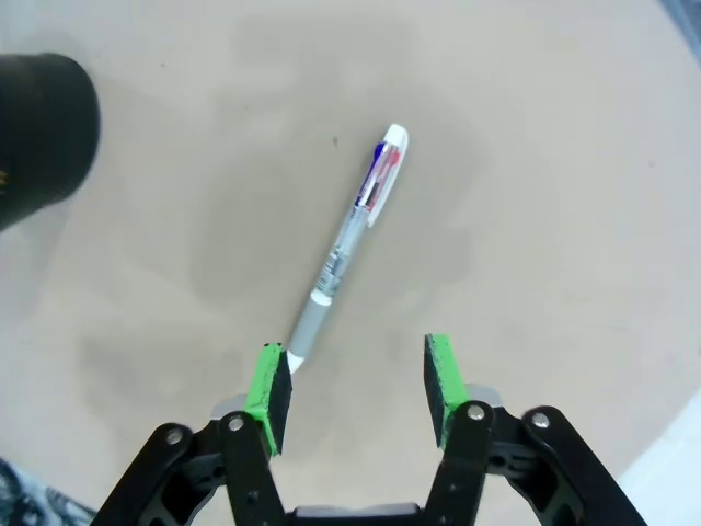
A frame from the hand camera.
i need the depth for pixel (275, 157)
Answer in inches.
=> About 6.8 in from the camera.
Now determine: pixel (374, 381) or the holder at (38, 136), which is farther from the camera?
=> Pixel (374, 381) is more distant.
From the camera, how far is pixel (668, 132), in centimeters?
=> Close to 18.4 cm.
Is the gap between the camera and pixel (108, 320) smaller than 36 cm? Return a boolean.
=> true
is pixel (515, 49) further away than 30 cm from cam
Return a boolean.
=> false
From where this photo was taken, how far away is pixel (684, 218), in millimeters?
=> About 212 mm.
